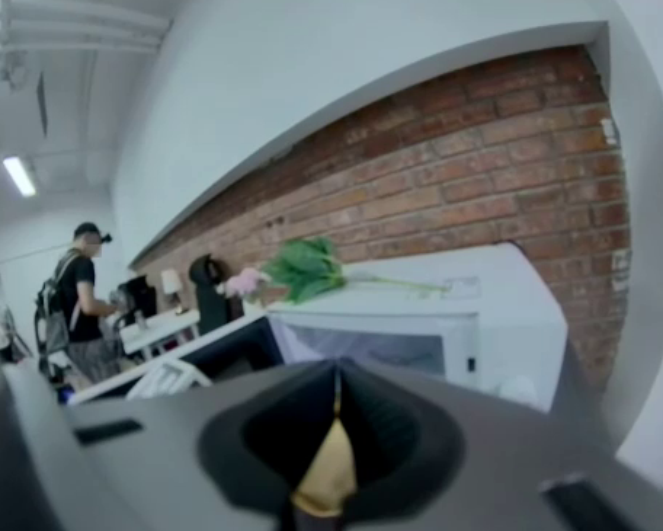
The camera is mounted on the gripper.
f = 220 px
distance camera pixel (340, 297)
about 0.349 m
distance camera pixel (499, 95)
about 0.342 m
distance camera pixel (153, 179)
about 1.243 m
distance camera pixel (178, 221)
about 1.255 m
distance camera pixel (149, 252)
about 2.221 m
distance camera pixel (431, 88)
about 0.419 m
